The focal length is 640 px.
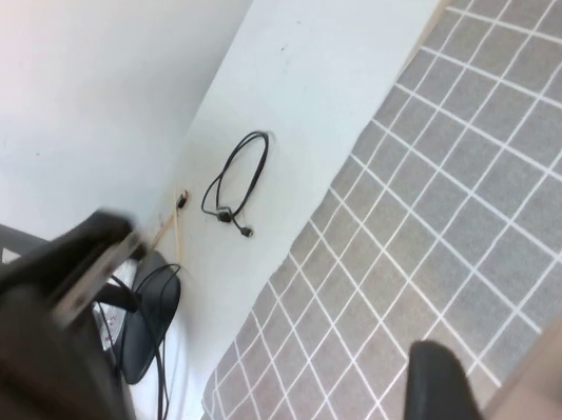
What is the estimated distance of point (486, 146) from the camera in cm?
44.1

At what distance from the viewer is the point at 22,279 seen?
0.220 m

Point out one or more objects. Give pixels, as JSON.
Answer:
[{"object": "black cable", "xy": [235, 184]}]

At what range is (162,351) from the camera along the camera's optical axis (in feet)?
2.624

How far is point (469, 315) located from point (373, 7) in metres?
0.378

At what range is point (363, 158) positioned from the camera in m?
0.571

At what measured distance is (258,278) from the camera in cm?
66.3

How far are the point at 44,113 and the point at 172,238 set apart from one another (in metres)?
0.316

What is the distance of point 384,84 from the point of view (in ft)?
1.939

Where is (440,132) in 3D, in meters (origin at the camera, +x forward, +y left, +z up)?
(0.491, -0.122, 0.060)

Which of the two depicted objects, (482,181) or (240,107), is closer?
(482,181)

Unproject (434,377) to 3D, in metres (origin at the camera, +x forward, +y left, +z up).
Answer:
(0.097, -0.023, -0.026)

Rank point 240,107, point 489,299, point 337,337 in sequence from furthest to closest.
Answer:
1. point 240,107
2. point 337,337
3. point 489,299

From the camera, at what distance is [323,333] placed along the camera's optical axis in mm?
525

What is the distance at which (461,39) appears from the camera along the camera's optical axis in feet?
1.666

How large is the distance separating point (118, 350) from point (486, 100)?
24.40 inches

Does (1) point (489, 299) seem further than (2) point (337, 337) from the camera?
No

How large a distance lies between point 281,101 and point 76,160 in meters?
0.475
